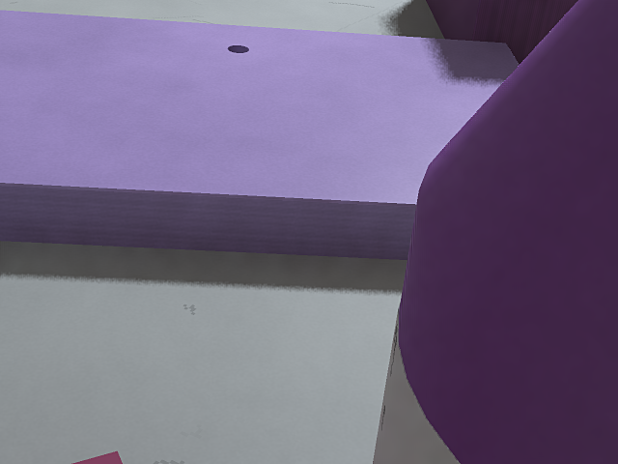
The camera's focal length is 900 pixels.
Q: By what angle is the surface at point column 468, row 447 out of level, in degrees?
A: 90 deg
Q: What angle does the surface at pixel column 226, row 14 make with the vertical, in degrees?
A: 90 deg
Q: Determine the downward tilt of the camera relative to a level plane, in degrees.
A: 32 deg
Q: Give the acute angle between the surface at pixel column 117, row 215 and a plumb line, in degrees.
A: 0 deg
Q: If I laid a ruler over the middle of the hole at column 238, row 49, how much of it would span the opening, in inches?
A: 0.3 in
